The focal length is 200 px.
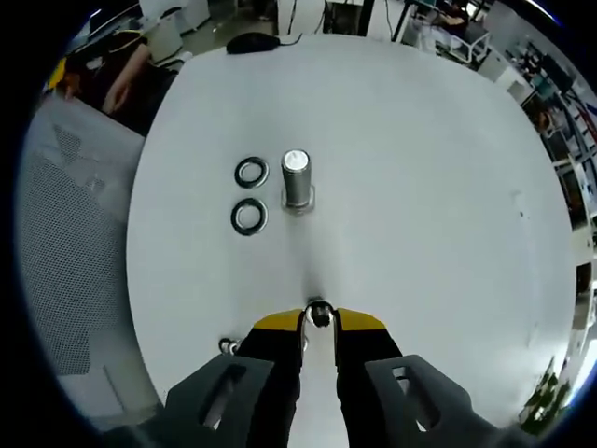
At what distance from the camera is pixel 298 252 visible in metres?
0.170

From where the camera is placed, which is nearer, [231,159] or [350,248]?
[350,248]

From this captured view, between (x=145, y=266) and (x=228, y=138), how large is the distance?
0.178m

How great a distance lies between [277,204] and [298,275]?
67mm

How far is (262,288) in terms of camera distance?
16.0cm

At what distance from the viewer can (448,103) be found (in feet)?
0.809

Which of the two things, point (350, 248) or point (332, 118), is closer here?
point (350, 248)

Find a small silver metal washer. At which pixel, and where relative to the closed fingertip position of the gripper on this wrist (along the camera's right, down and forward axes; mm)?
(320, 313), offset (-5, 4, -8)

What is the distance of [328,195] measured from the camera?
18.5cm

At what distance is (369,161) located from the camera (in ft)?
0.647

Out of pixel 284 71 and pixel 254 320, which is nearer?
pixel 254 320

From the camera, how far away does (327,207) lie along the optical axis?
181mm

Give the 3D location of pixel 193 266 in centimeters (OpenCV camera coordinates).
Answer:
(-11.3, 4.2, 16.3)

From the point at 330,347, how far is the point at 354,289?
0.057 meters

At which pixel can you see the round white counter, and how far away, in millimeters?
[420, 205], 186 millimeters

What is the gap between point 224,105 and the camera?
21.9 cm

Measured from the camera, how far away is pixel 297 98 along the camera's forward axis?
222mm

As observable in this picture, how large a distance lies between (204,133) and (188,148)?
29 millimetres

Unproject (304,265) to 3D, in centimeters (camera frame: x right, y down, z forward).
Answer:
(-0.5, 3.7, 16.7)
